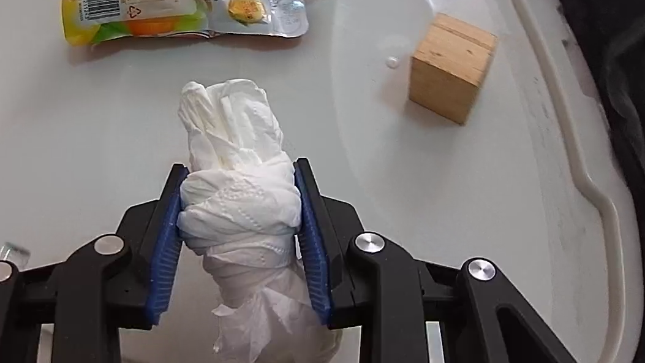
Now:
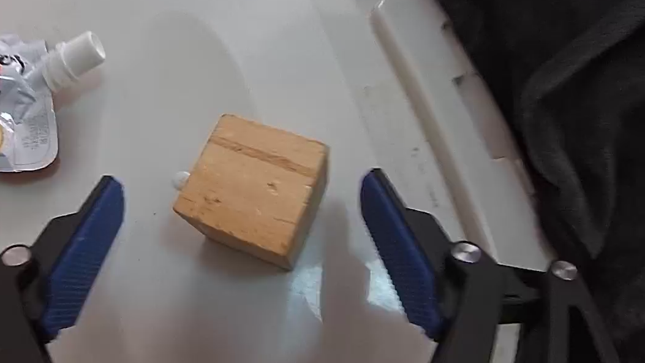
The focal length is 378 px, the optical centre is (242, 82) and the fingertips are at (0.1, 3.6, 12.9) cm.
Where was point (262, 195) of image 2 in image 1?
[464, 55]
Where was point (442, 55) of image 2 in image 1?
[556, 25]
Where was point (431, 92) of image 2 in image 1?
[548, 45]
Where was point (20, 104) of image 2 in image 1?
out of view
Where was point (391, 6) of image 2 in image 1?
out of view
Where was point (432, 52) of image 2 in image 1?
[549, 22]
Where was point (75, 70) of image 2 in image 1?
out of view
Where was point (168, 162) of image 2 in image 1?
[384, 51]
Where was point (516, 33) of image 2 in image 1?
[603, 22]
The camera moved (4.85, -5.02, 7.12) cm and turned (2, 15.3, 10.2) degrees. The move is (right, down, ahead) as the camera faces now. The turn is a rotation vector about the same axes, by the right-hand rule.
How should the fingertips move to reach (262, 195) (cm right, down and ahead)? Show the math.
Same point in image 1: (464, 55)
Lens distortion: too large to triangulate
Depth by eye ≈ 9.7 cm
Right of the camera = (x - centre x) × depth / focal length = (262 - 242) × 9.7 / 378 = 0.5 cm
Down from the camera = (y - centre y) × depth / focal length = (195 - 82) × 9.7 / 378 = 2.9 cm
From the fingertips = (right, down, depth) - fingertips = (0.5, 2.9, 9.7) - (0.1, 3.6, 12.9) = (0.4, -0.7, -3.2) cm
Between the fingers? maybe
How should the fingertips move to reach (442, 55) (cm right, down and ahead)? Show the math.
Same point in image 1: (556, 25)
Lens distortion: too large to triangulate
Depth by eye ≈ 16.9 cm
Right of the camera ≈ 10.0 cm
Down from the camera ≈ -1.4 cm
From the fingertips = (right, down, depth) - fingertips = (10.0, -1.4, 16.9) - (0.1, 3.6, 12.9) = (9.9, -5.0, 4.0) cm
Between the fingers? no
